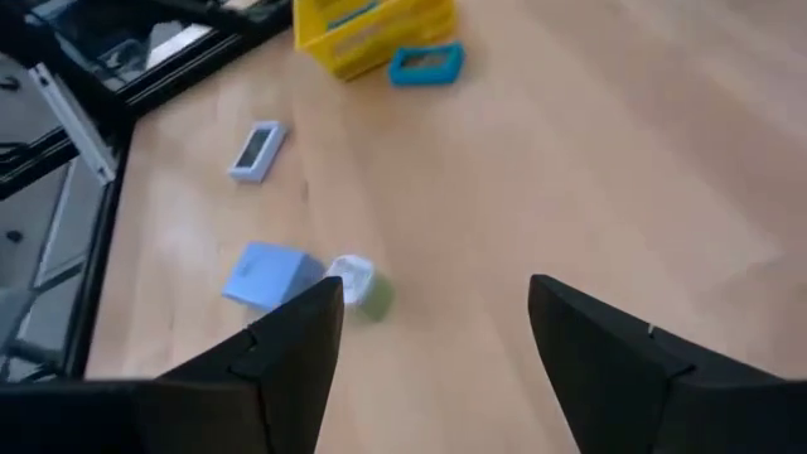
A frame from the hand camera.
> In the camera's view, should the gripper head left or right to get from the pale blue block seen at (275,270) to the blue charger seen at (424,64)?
right
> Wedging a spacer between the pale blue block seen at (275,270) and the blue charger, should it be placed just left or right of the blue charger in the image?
left
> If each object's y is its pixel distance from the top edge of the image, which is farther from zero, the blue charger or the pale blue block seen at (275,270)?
the pale blue block
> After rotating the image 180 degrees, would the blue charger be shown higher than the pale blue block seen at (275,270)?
no
